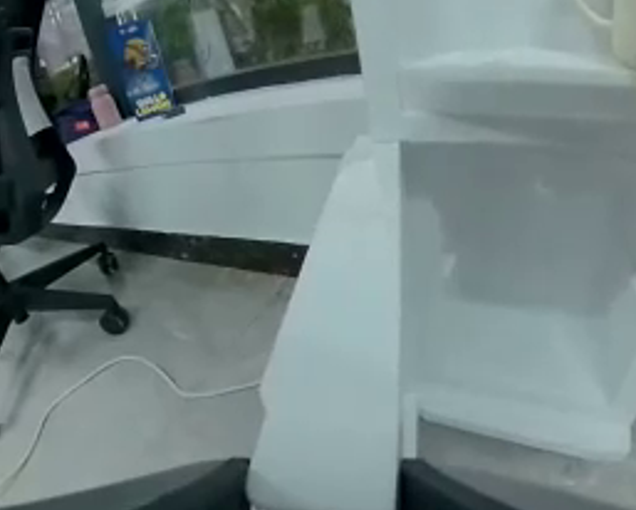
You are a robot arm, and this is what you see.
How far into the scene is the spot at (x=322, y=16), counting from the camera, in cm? It's 87.1 cm away.
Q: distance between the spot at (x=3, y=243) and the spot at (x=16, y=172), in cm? Just about 17.9 cm.
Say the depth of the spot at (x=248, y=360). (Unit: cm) About 69.0 cm.
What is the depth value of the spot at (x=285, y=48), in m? Roughly 0.974 m from the viewpoint.
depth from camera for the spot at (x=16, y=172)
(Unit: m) The camera is 0.602 m from the spot at (x=16, y=172).
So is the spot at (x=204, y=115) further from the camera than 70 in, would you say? no
